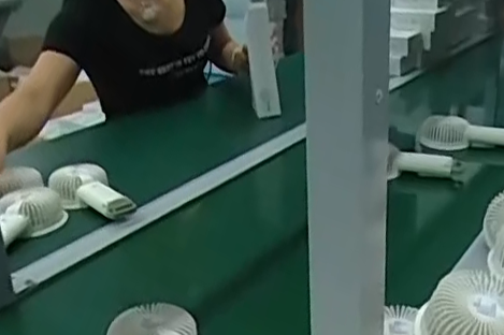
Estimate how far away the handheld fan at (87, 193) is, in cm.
96.5
